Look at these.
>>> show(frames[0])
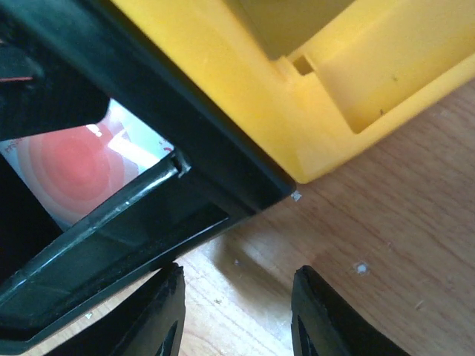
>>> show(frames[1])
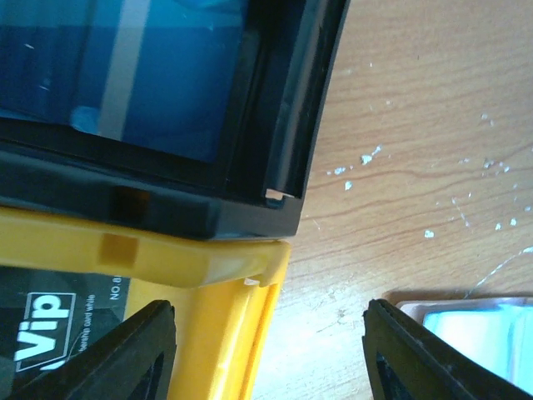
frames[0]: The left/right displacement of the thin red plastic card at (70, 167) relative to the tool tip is 7 centimetres left.
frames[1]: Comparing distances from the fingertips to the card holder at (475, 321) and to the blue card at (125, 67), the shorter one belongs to the blue card.
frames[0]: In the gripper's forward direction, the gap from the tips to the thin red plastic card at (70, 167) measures 3 centimetres.
